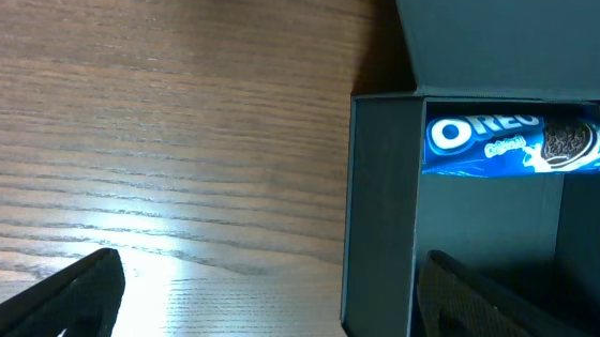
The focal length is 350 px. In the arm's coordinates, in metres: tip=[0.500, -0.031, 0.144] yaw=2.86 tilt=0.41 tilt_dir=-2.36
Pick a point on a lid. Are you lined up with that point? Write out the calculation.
Lid: at (505, 10)
Where the gripper would land: (222, 171)
Offset right in the picture ≈ 0.161 m
Offset up in the picture ≈ 0.103 m
Picture right, in the arm's axes = (cos(yaw), sin(yaw)) = (cos(2.86), sin(2.86)) = (-0.961, 0.278)
Picture up, in the arm's axes = (-sin(yaw), cos(yaw)) = (-0.278, -0.961)
Move = offset right × picture right + offset up × picture up = 0.161 × (-0.961, 0.278) + 0.103 × (-0.278, -0.961) = (-0.183, -0.054) m
New position = tip + move = (0.500, -0.031) + (-0.183, -0.054) = (0.317, -0.085) m
Distance to move = √((-0.183)² + (-0.054)²) = 0.191 m
Lined up (within 0.02 m)? 0.191 ≥ 0.02, so no
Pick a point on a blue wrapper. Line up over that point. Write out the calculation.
Blue wrapper: at (483, 146)
Where the gripper would land: (222, 171)
Offset right in the picture ≈ 0.167 m
Offset up in the picture ≈ 0.020 m
Picture right, in the arm's axes = (cos(yaw), sin(yaw)) = (cos(2.86), sin(2.86)) = (-0.961, 0.278)
Picture up, in the arm's axes = (-sin(yaw), cos(yaw)) = (-0.278, -0.961)
Move = offset right × picture right + offset up × picture up = 0.167 × (-0.961, 0.278) + 0.020 × (-0.278, -0.961) = (-0.166, 0.027) m
New position = tip + move = (0.500, -0.031) + (-0.166, 0.027) = (0.334, -0.004) m
Distance to move = √((-0.166)² + 0.027²) = 0.168 m
Lined up before moving (within 0.02 m)? 0.168 ≥ 0.02, so no
